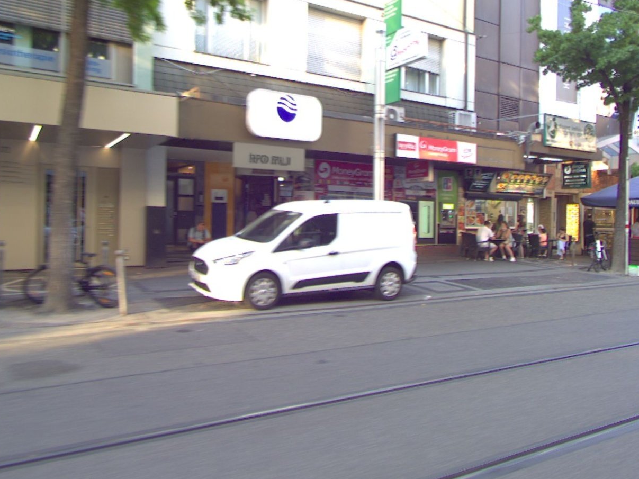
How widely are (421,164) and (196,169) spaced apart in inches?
271

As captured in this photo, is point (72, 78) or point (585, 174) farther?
point (585, 174)

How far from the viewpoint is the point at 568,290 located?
11.5 meters

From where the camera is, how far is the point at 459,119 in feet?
57.2

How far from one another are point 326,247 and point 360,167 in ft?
24.4

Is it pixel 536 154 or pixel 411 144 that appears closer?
pixel 411 144

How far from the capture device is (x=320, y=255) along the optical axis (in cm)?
925

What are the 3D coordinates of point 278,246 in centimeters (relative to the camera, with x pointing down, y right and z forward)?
(12, -71, 887)

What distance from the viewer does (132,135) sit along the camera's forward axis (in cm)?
1233

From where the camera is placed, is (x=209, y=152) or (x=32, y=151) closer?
(x=32, y=151)

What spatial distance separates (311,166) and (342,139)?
104 inches

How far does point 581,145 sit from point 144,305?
52.2 feet

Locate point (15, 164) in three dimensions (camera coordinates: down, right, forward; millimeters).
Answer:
(-1560, -6646, 11002)

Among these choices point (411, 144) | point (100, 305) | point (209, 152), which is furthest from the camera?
point (209, 152)

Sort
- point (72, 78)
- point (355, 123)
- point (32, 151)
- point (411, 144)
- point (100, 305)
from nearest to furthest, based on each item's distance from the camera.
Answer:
point (72, 78), point (100, 305), point (32, 151), point (355, 123), point (411, 144)

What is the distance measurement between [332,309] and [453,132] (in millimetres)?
8129

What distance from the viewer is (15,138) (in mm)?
10974

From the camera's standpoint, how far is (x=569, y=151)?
58.6 feet

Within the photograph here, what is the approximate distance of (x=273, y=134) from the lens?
463 inches

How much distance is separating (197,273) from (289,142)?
450cm

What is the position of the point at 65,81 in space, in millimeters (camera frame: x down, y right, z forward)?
(-2277, -3819, 7553)

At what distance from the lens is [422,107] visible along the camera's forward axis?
17611 millimetres

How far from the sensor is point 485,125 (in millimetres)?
19268
